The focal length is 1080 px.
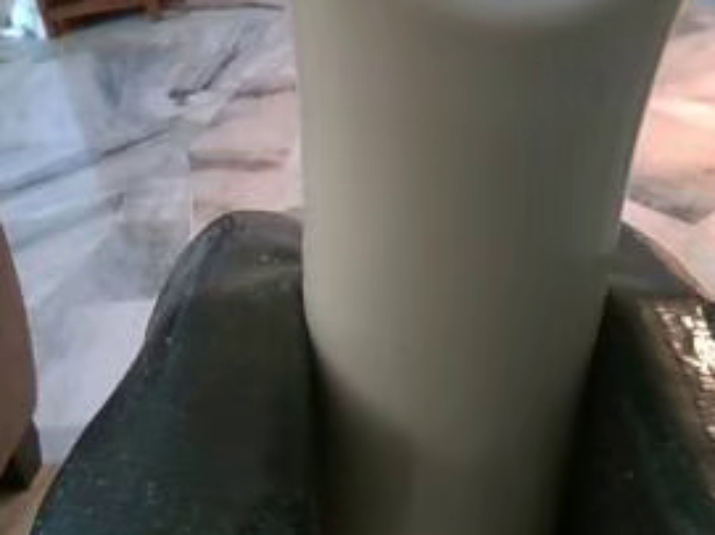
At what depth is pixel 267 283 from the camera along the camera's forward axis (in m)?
0.08

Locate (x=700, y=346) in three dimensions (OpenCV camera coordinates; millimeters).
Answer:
(24, 5, 75)

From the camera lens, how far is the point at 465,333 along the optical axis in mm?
67

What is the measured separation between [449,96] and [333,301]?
1.7cm

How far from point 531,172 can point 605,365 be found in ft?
0.07

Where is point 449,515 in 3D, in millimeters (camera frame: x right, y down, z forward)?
(7, 17, 77)

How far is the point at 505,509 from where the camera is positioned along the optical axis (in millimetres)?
78

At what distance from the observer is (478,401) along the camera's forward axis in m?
0.07

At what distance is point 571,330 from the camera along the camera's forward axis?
0.07m

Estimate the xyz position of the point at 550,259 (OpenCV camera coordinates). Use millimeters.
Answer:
(12, -1, 66)

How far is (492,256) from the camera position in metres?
0.06

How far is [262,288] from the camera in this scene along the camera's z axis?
0.07 m

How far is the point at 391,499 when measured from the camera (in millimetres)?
77

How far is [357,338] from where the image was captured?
0.07 meters
